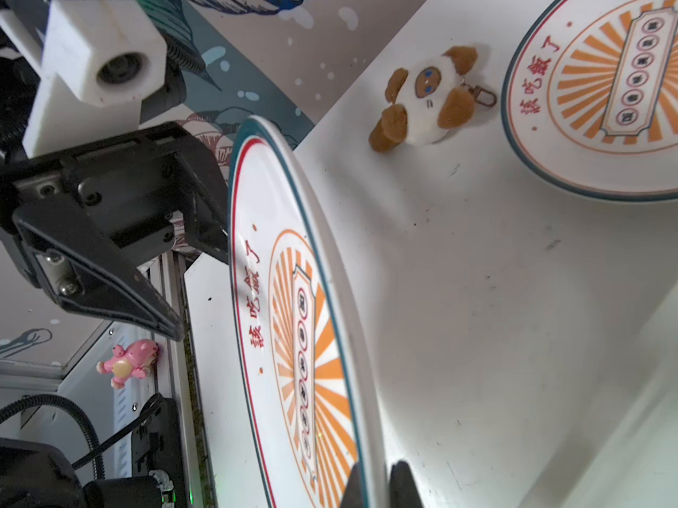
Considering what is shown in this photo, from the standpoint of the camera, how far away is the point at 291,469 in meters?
0.171

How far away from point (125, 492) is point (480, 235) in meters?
0.363

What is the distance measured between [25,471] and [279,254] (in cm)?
27.4

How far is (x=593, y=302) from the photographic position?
7.48 inches

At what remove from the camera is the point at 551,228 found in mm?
220

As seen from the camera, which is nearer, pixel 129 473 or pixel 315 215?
pixel 315 215

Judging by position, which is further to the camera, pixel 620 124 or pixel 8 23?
pixel 620 124

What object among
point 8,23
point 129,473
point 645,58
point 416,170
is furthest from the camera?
point 129,473

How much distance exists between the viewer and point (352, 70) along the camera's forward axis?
0.478m

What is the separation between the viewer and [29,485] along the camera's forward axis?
0.875ft

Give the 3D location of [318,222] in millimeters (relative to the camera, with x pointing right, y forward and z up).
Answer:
(-4, 87, 7)

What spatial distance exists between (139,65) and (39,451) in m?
0.303

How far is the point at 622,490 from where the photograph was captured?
15.4 centimetres

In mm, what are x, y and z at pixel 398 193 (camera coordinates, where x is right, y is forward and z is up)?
(53, 312, 49)

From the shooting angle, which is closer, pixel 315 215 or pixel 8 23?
pixel 315 215

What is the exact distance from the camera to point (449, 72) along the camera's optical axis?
28.1cm

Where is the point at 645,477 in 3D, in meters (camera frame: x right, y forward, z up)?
(0.146, 0.150, -0.100)

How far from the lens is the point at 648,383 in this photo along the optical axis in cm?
10.0

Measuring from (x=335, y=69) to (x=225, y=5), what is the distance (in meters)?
0.135

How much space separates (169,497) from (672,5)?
53.7cm

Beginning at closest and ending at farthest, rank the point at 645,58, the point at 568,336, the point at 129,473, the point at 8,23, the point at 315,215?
1. the point at 315,215
2. the point at 8,23
3. the point at 568,336
4. the point at 645,58
5. the point at 129,473

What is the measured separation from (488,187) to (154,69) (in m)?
0.212

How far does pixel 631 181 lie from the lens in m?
0.191
